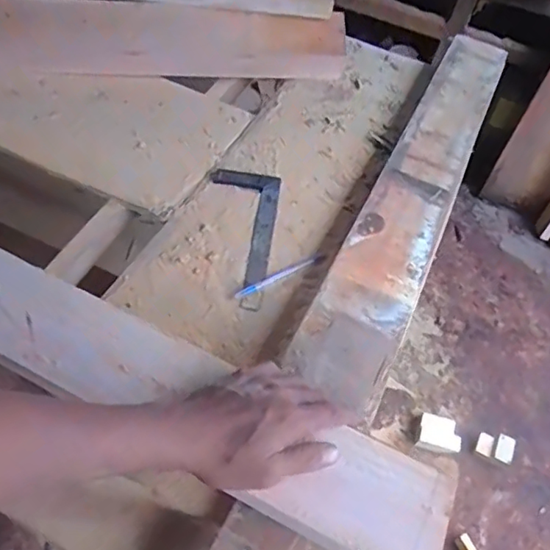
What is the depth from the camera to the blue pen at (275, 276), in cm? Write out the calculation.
Edge pixels: (234, 297), (324, 254)
Real span across the view ≈ 13.4 cm
Span in the image = √((324 - 234)² + (297 - 254)²) = 100 px
Focal length ≈ 550 px
Depth = focal length × real span / span in the image = 550 × 13.4 / 100 = 73.7 cm
